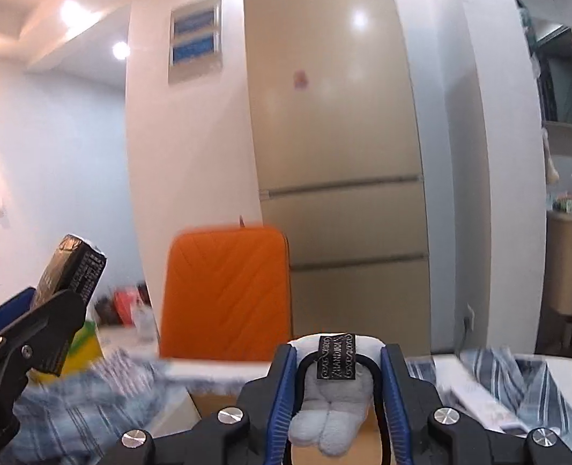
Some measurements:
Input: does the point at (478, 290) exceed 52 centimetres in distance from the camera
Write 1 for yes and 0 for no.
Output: 1
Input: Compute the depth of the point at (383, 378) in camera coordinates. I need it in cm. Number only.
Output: 9.7
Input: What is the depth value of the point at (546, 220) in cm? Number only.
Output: 91.3
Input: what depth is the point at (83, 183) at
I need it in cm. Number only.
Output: 269.5
